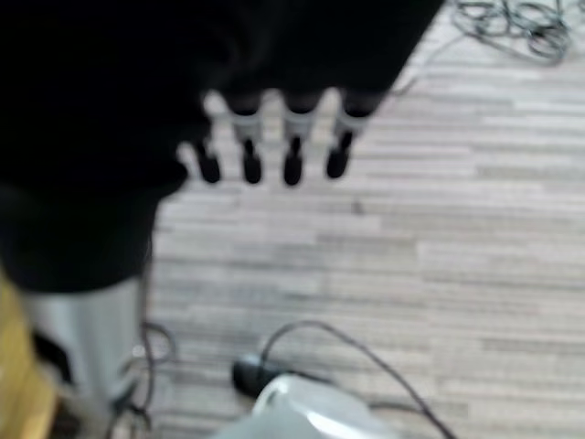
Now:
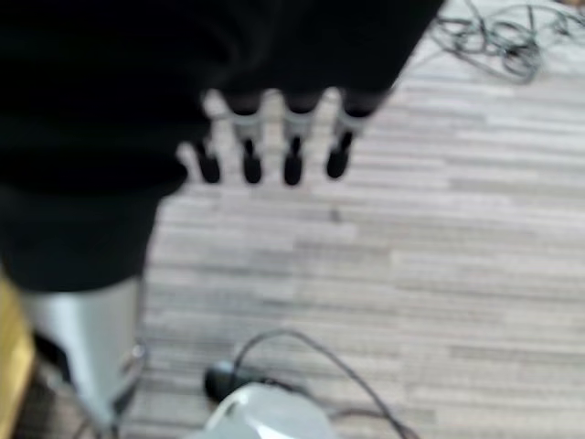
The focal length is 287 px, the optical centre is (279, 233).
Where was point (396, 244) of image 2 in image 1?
[422, 235]
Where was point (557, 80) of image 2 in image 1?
out of view
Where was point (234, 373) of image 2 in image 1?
[261, 366]
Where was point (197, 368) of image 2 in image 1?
[225, 360]
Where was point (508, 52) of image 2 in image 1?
[533, 34]
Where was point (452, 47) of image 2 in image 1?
[473, 31]
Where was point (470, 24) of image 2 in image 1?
[492, 6]
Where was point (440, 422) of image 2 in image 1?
[473, 415]
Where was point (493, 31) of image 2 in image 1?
[516, 13]
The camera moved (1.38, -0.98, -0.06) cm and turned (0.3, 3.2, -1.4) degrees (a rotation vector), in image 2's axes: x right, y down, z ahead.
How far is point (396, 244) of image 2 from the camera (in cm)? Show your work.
Same point in image 1: (422, 235)
Lens distortion: small
Without the rotation = (422, 235) rotated by (-0.3, -3.2, 1.4) degrees = (402, 240)
Disparity in x = 402 − 396 = 6 px, too small to triangulate
Estimated depth ≈ 64.6 cm
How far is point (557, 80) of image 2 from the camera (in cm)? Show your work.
Same point in image 1: out of view, so can't triangulate
Estimated depth ≈ 86.4 cm
